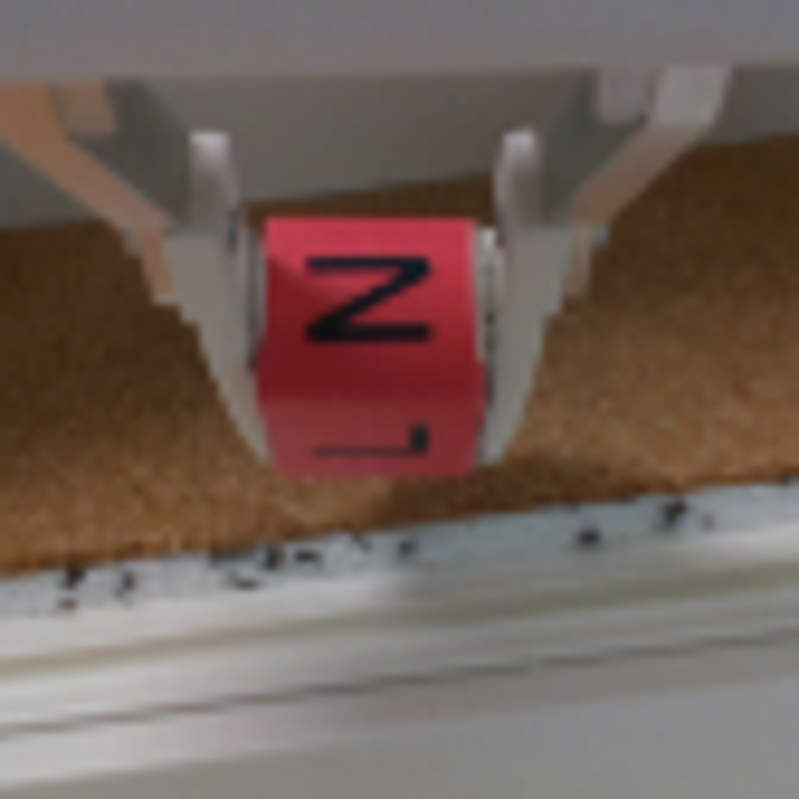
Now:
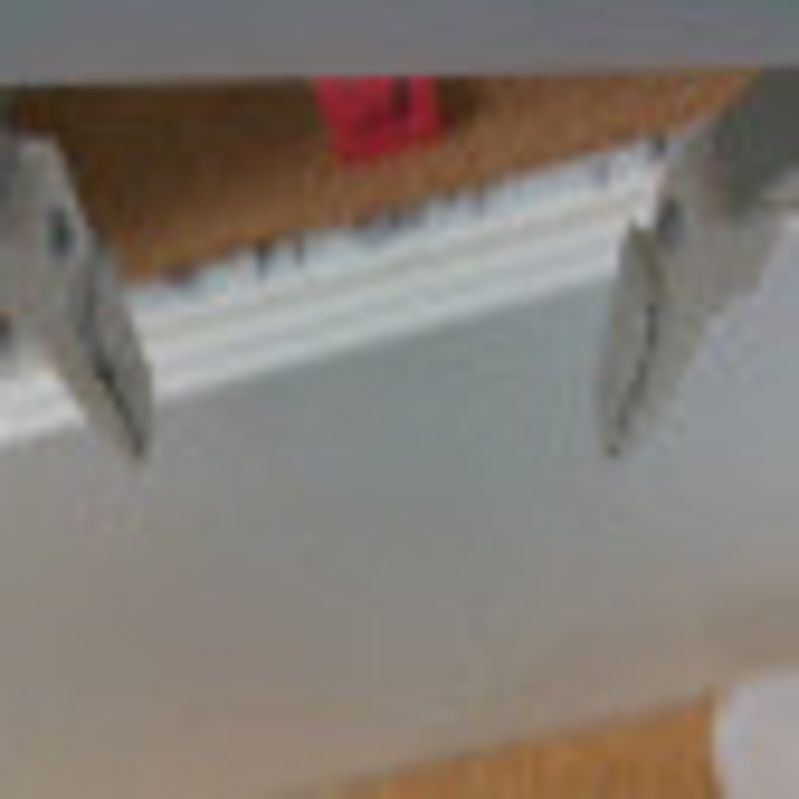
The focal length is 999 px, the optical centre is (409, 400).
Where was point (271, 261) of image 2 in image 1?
[79, 592]
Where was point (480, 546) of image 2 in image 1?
out of view
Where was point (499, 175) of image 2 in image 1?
[433, 522]
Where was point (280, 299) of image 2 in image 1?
[71, 656]
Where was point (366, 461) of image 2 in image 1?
out of view
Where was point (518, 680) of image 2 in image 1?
out of view
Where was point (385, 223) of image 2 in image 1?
[258, 562]
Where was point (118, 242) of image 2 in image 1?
out of view
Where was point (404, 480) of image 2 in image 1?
out of view
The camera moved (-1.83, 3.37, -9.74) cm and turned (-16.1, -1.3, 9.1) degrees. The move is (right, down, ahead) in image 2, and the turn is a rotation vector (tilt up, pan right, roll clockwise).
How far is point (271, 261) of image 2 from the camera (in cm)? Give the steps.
In image 1: (79, 592)
Lens distortion: small
Corrected for the turn = (79, 592) rotated by (16.1, 1.3, -9.1) degrees = (122, 356)
Disparity in x = 122 - 271 = -149 px
Pixels from centre = 122 - 409 = -287 px
Depth = (focal length * move right - pixels from centre * move ahead) / disparity = (999 * (-1.83) - (-287) * (-9.74)) / (-149) = (-1828.17 - 2795.38) / (-149) = -4623.55 / (-149) = 31.0 cm
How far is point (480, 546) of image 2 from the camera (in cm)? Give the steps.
In image 1: out of view, so can't triangulate
Estimated depth ≈ 35.0 cm
